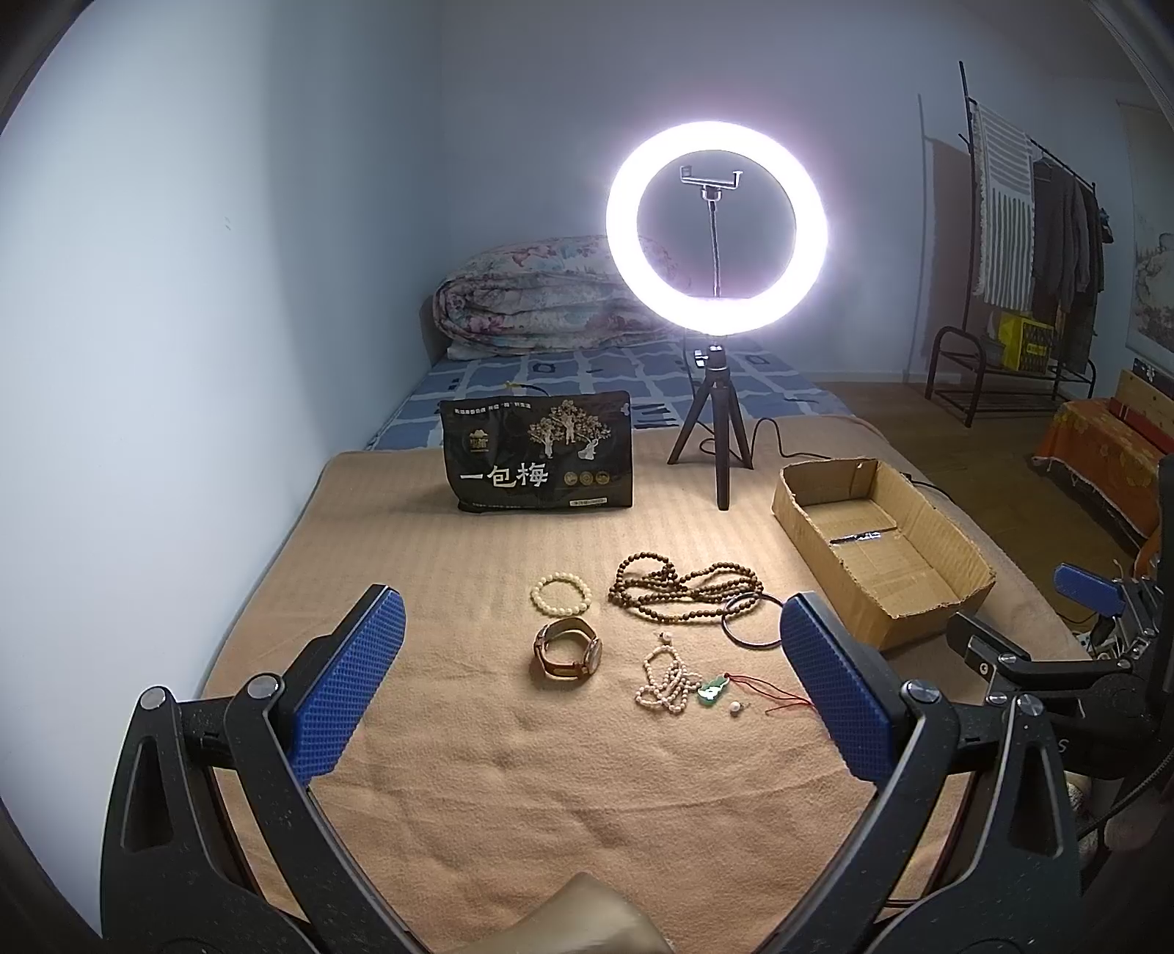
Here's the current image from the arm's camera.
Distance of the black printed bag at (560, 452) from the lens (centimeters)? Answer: About 55.1 cm.
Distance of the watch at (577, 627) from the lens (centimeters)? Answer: About 39.4 cm.
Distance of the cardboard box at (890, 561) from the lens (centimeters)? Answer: About 42.7 cm.
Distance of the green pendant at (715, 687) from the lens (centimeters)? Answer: About 33.0 cm.
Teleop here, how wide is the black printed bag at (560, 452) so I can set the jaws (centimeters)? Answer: About 14.2 cm.
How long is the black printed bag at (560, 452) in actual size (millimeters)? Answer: About 232 mm.
